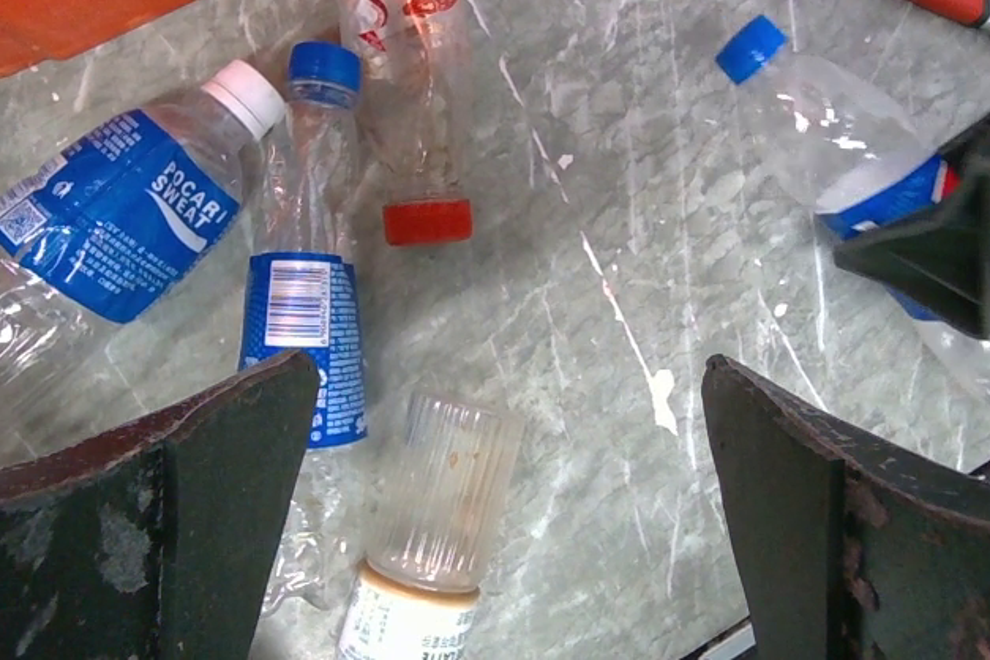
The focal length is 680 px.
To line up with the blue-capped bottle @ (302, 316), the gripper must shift left.
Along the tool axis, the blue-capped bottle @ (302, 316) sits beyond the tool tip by 0.07 meters.
